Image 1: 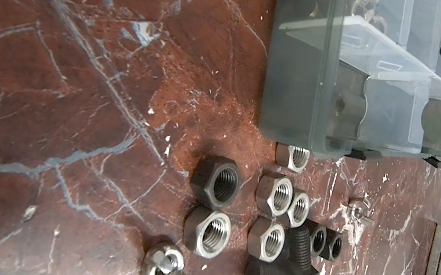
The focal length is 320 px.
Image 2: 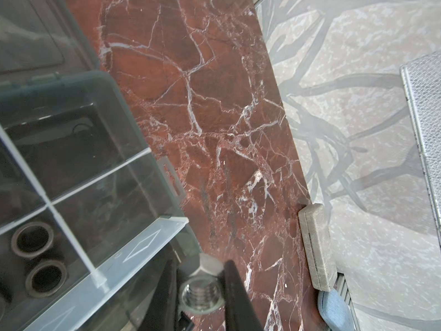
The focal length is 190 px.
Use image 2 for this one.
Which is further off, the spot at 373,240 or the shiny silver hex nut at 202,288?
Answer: The spot at 373,240
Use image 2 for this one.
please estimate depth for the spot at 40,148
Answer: 5.4 in
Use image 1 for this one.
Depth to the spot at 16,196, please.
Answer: 4.8 in
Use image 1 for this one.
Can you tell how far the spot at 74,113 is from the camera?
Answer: 5.1 in
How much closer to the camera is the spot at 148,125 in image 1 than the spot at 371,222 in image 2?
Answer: 12.7 in
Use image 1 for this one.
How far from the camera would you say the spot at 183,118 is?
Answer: 6.5 in
